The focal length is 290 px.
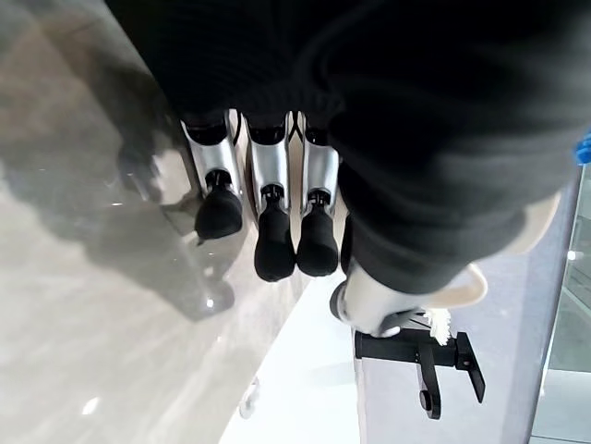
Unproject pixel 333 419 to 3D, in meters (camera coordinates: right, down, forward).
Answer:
(0.061, 0.338, 0.536)

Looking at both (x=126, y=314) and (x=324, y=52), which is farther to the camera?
(x=126, y=314)

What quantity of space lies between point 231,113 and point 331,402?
0.540 meters

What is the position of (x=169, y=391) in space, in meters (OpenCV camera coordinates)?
(-0.046, 0.053, 0.100)

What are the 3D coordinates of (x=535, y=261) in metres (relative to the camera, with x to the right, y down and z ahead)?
(0.386, 0.038, 0.471)

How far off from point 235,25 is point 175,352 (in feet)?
0.329

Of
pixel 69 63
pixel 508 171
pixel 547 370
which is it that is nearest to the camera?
pixel 508 171

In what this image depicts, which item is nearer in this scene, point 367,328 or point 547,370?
point 367,328

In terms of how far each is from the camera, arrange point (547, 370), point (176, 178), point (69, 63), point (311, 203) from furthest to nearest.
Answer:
point (547, 370)
point (311, 203)
point (176, 178)
point (69, 63)

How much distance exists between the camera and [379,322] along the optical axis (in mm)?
106

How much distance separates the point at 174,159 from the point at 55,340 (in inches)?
2.50

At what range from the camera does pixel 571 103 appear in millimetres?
44

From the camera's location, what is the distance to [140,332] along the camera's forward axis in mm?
89

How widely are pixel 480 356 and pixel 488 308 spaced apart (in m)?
0.108

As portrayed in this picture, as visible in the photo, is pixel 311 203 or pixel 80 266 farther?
pixel 311 203

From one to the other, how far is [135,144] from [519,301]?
0.614 metres

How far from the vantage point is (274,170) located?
128 millimetres

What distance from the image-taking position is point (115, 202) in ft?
0.260

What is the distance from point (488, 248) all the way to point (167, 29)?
0.085 meters

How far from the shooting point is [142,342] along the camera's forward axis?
0.090 metres

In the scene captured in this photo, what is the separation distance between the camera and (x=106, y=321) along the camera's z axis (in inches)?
3.10

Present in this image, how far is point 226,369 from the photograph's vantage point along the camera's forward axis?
13.4 cm

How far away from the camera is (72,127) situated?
68 millimetres
